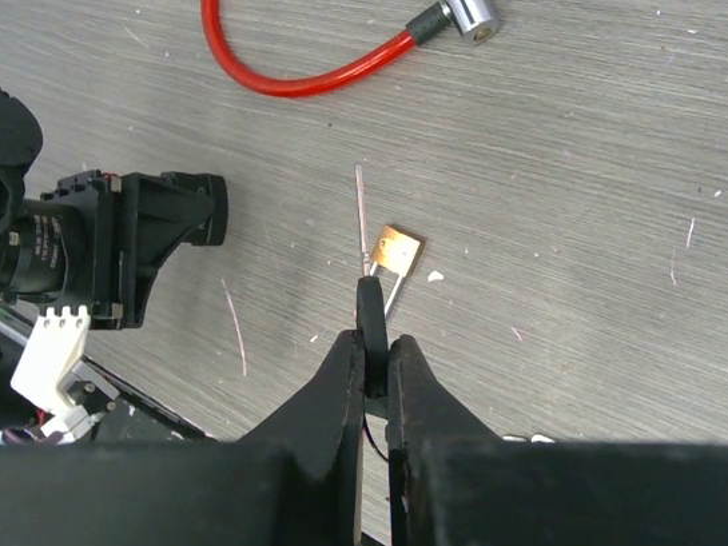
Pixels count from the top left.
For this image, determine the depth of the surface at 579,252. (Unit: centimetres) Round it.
I'd say 34cm.
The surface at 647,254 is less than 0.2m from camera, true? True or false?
false
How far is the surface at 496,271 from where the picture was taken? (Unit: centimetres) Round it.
It's roughly 36cm from the lens.
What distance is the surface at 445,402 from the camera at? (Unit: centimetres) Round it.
Close to 9cm.
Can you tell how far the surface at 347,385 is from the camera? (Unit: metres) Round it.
The surface at 347,385 sits about 0.10m away.
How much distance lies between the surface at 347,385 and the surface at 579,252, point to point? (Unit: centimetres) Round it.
27cm or so.
